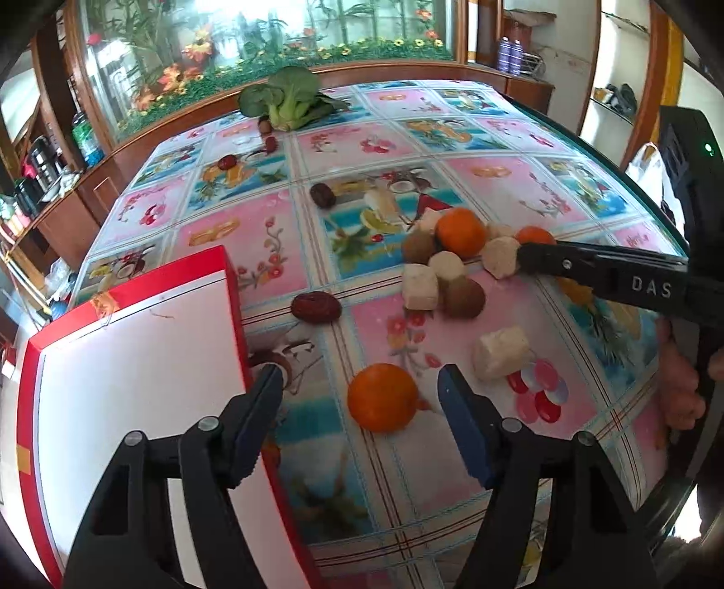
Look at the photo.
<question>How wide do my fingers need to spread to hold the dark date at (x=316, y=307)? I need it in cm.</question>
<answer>2.0 cm</answer>
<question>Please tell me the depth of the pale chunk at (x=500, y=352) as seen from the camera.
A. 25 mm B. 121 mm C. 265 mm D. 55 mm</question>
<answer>B</answer>
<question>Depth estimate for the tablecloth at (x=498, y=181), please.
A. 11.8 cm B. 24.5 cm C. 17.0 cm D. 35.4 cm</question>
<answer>B</answer>
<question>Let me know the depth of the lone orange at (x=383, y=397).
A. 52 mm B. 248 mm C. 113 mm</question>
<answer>C</answer>
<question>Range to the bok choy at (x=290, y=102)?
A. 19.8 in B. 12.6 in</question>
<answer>B</answer>
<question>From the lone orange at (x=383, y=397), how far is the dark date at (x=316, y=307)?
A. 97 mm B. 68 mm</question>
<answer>B</answer>
